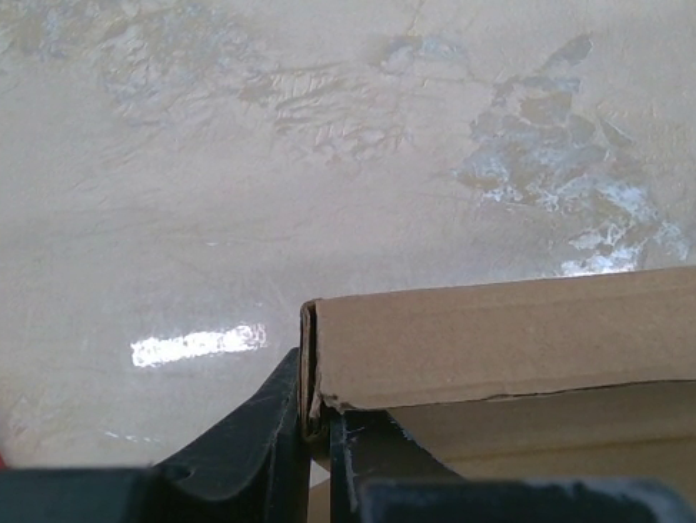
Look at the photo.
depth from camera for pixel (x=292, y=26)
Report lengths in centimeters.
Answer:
~32.1 cm
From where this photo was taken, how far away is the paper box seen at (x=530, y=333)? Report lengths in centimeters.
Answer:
~9.9 cm
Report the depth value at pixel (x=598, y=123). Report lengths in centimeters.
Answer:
~30.2 cm
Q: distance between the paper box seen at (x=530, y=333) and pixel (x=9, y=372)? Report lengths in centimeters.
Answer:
~27.3 cm
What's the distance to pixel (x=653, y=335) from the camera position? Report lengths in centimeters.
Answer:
~9.8 cm
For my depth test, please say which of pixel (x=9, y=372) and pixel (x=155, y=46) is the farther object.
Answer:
pixel (x=155, y=46)
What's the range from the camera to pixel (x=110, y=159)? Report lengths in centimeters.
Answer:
~30.4 cm
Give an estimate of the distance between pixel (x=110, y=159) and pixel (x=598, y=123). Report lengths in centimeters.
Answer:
~26.6 cm
